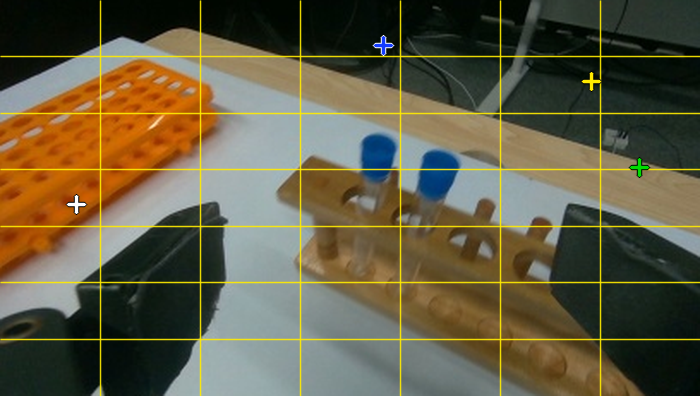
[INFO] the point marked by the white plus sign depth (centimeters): 29.8
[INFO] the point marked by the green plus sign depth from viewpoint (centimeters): 35.5
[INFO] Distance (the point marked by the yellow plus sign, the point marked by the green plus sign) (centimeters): 147.7
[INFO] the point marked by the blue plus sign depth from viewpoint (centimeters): 169.2
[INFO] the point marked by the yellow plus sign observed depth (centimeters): 155.3
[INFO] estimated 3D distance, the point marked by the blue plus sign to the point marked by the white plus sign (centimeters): 160.3
